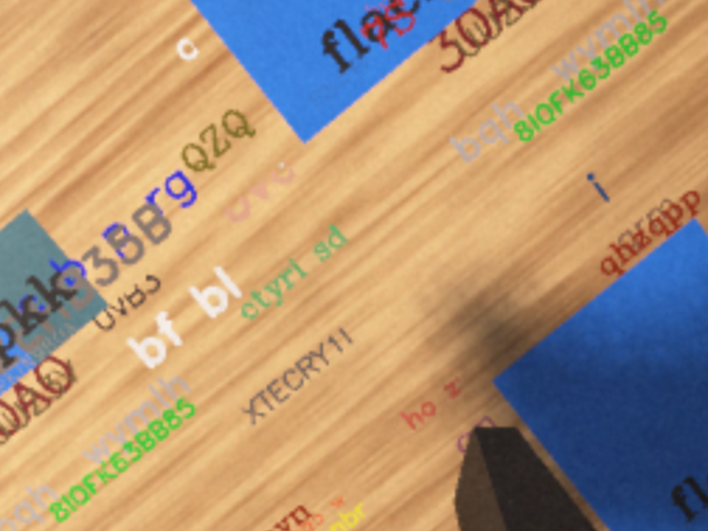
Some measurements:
estimated depth of the surface at 675,268 = 300 millimeters
distant one of the surface at 653,223, the surface at 74,122 = the surface at 653,223
the surface at 467,394 depth (from camera) = 291 millimeters
